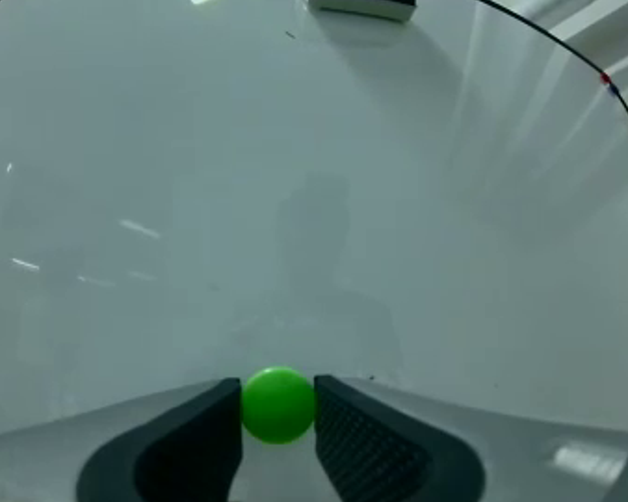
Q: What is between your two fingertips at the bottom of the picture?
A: It is a bright green ball.
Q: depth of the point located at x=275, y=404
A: It's about 10.1cm away.
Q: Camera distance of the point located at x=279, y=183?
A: 15.3cm from the camera.
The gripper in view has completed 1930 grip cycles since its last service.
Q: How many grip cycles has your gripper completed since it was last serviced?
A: It has completed 1930 grip cycles since its last service.
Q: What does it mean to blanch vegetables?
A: Boil them briefly, then chill in ice water
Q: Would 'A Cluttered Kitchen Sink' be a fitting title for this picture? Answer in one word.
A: No
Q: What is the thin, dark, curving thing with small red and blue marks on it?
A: It looks like a black cable or cord.
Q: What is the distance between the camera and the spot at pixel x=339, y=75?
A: I'd estimate 19.1cm.
